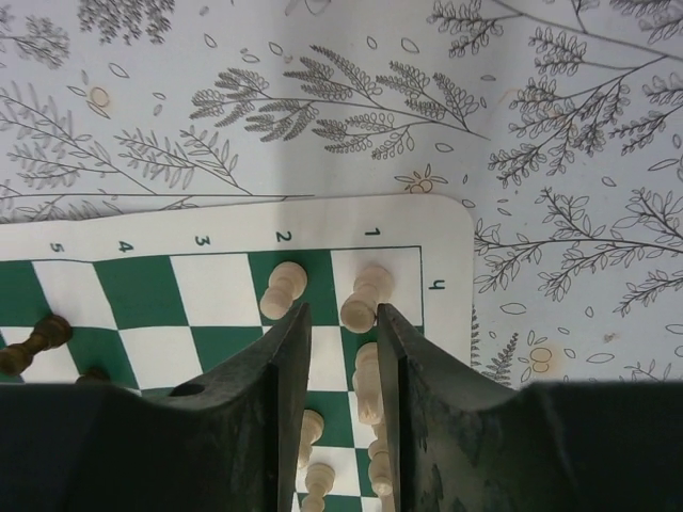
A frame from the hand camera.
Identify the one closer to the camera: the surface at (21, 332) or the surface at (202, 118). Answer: surface at (202, 118)
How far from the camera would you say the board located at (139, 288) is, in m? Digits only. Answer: 0.197
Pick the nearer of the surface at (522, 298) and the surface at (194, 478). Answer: surface at (194, 478)
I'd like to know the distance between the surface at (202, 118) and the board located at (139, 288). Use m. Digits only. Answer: 0.087
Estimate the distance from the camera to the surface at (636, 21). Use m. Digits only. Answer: 0.132
